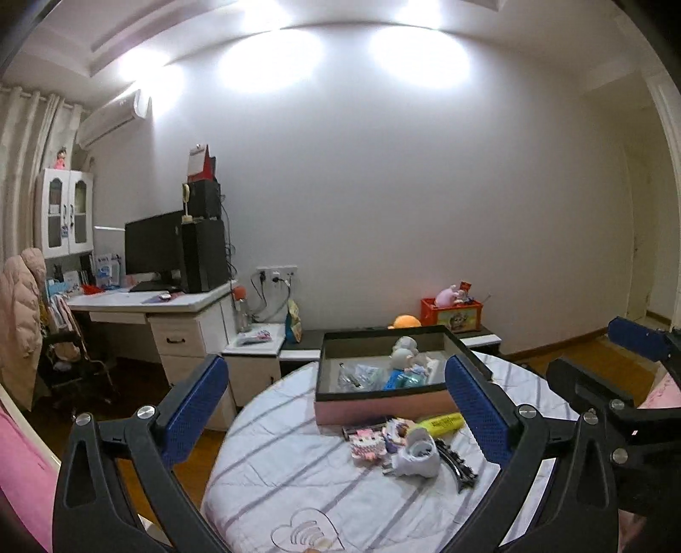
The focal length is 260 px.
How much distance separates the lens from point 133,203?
146.4 cm

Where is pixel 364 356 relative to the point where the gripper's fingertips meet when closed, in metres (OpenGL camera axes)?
(0.067, -0.133, -0.428)

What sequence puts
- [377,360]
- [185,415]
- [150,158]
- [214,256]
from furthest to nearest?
[150,158]
[214,256]
[377,360]
[185,415]

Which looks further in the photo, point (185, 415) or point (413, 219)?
point (413, 219)

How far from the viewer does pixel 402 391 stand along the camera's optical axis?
33.7 centimetres

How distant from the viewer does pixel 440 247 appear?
1482 mm

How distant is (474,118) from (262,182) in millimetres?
1453

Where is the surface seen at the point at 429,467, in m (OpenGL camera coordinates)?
(0.105, -0.207, -0.221)

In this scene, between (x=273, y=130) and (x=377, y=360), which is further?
(x=273, y=130)

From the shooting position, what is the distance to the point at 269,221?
147.1 cm

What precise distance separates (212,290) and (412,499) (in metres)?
1.302

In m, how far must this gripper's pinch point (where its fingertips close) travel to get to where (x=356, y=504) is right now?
0.218

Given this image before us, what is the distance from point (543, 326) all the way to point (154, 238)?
2837mm

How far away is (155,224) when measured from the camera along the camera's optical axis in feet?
4.316

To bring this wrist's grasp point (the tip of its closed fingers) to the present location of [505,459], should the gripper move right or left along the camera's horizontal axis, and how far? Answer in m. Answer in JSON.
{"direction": "right", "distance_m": 0.053}

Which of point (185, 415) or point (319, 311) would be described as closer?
point (185, 415)

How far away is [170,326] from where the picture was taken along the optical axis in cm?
101.4

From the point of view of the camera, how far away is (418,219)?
1.456m

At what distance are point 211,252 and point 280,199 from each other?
1.632 feet

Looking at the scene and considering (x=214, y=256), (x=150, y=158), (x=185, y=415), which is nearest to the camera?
(x=185, y=415)

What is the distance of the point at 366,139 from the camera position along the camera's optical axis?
1.377 metres

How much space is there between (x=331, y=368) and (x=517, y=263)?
64.12 inches

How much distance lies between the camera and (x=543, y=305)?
153.4 centimetres

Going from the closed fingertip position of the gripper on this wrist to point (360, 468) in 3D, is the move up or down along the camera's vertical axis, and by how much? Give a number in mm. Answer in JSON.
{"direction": "down", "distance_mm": 195}

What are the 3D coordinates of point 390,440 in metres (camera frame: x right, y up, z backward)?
(0.071, -0.203, -0.282)

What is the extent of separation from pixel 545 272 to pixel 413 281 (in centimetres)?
111.6

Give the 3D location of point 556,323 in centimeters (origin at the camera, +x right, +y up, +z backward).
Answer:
(182.4, -35.4, -155.6)
